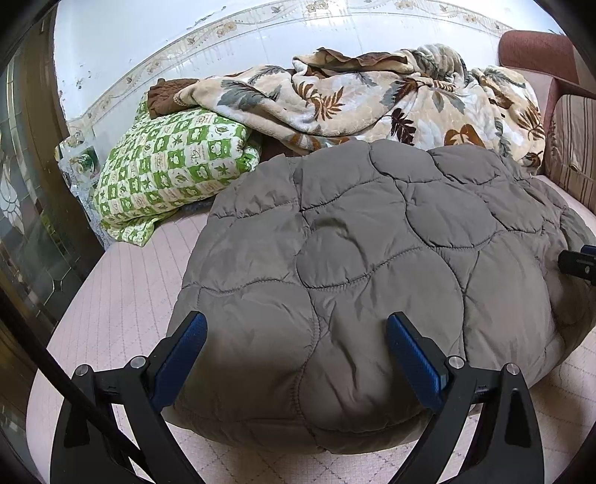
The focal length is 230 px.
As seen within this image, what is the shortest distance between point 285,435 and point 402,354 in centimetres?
8.0

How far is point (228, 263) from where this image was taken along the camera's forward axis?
186mm

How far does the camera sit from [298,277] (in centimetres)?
16.8

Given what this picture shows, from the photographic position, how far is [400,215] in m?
0.166

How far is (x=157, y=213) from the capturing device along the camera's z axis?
0.482m

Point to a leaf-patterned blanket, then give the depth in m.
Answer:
(373,97), 0.384 m

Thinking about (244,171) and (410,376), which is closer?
(410,376)

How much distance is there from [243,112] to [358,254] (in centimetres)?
36.5

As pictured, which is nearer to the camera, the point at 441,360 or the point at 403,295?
the point at 441,360

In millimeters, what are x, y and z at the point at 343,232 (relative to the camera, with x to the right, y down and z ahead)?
(36, -12, 174)

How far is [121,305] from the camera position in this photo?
318mm

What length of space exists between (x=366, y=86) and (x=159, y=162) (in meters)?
0.471

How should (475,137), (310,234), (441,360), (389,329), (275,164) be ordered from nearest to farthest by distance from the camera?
1. (441,360)
2. (389,329)
3. (310,234)
4. (275,164)
5. (475,137)

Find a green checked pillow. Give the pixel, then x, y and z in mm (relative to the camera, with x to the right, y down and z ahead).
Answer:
(171,168), at (-244, -157, 381)

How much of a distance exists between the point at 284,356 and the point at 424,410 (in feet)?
0.281

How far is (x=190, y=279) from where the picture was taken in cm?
20.3

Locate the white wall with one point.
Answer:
[186,37]

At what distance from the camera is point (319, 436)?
0.094 meters

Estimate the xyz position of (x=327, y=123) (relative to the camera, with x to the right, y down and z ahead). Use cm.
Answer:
(5.8, -24.0, 39.1)

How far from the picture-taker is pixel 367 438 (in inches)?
3.35

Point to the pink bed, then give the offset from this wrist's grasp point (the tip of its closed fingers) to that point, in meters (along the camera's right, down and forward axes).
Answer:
(123, 268), offset (-0.396, 0.011, 0.284)
